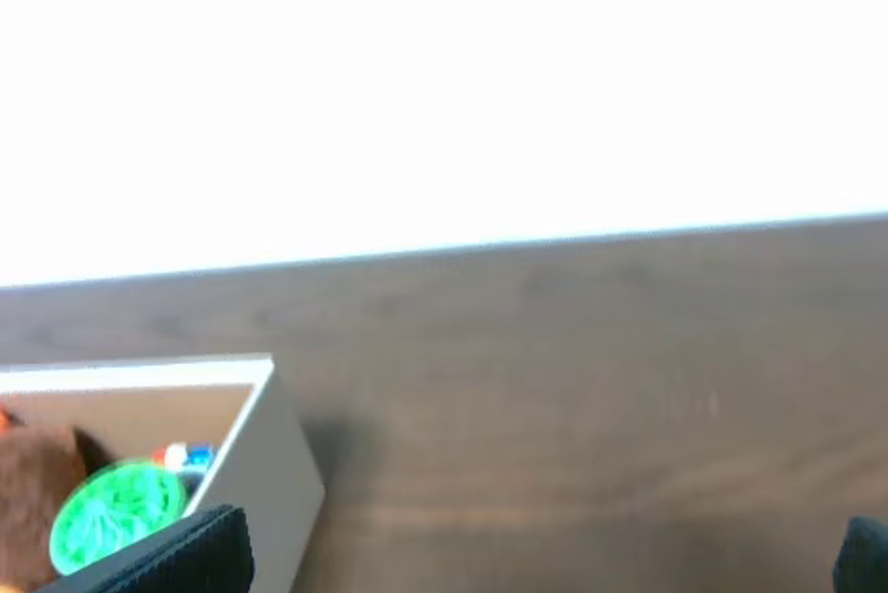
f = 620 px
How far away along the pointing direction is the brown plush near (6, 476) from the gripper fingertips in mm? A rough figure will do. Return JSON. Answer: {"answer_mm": 151}
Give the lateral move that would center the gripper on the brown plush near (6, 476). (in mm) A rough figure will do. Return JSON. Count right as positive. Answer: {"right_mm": -240}
